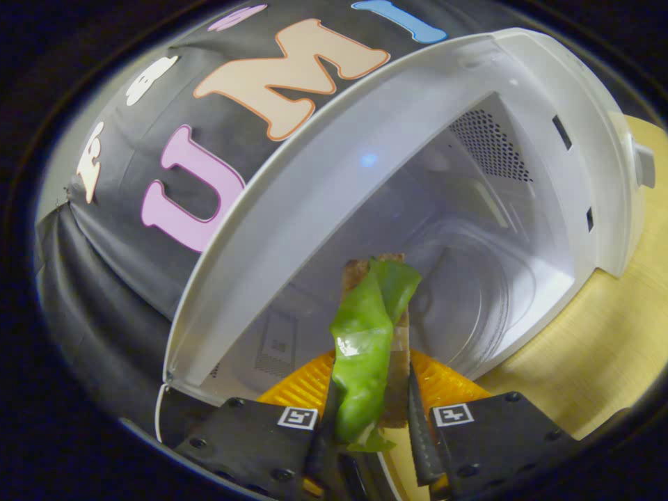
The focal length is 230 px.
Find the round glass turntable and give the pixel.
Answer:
[479, 292]

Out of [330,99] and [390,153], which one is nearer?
[390,153]

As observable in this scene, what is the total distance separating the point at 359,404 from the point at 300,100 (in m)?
0.491

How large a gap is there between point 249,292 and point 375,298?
0.056 metres

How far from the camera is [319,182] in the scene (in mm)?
68

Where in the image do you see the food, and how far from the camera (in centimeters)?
(368, 334), 9.2 centimeters

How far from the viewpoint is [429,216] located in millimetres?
319

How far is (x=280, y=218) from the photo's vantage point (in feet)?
0.238

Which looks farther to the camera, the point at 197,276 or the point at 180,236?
the point at 180,236

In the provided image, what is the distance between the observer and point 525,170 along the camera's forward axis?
90 mm

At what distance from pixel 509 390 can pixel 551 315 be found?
92 mm

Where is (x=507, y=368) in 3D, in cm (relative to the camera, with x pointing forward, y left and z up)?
(13.6, -16.4, -13.3)

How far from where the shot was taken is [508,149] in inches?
3.48

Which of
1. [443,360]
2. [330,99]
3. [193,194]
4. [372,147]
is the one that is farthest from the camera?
[193,194]

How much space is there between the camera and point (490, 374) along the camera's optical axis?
0.484ft

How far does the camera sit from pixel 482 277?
194 millimetres

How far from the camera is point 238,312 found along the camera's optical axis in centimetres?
8.7

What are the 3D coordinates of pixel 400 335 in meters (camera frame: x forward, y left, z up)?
(0.104, -0.033, -0.050)

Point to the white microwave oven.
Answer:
(535,90)

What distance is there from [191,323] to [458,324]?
0.220 metres
